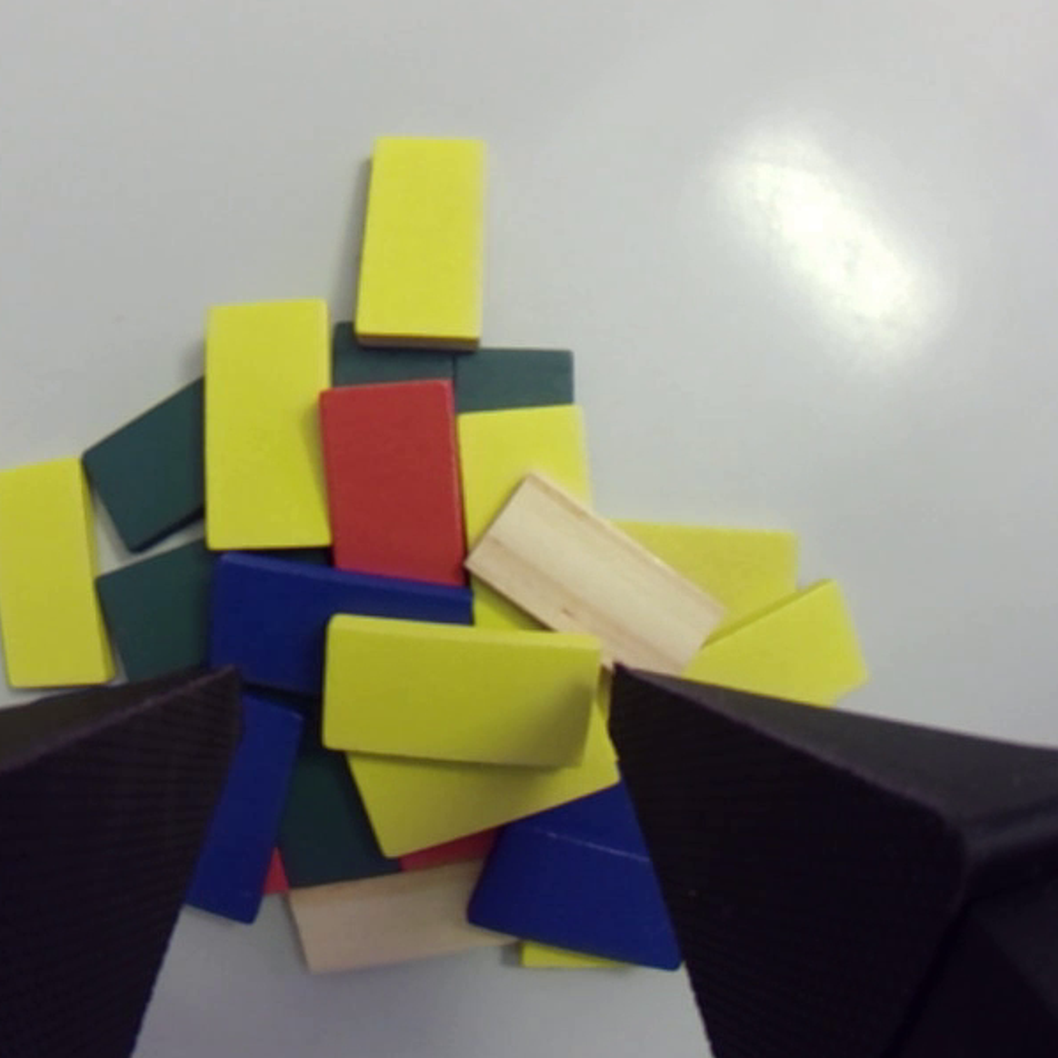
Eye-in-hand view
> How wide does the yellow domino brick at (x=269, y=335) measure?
1.9 centimeters.
